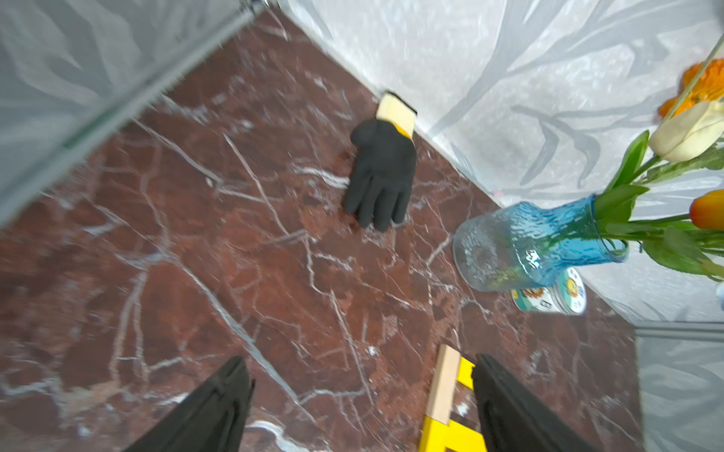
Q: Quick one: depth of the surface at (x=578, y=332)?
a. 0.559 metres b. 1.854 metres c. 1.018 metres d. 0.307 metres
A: a
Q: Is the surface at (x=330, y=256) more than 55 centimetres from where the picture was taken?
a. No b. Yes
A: a
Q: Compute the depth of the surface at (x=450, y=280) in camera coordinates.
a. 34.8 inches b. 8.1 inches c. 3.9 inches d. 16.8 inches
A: d
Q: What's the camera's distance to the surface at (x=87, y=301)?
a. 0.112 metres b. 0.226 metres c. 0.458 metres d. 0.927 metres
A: b
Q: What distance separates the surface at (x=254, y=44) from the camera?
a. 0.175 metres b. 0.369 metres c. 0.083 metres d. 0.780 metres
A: b
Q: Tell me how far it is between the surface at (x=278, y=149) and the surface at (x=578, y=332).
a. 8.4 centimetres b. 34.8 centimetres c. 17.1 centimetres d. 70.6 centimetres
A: d
